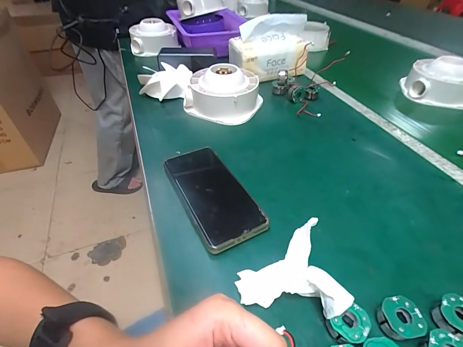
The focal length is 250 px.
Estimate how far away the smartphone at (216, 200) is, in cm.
32.6
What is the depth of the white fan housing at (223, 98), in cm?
47.6
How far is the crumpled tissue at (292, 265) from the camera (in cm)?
22.9
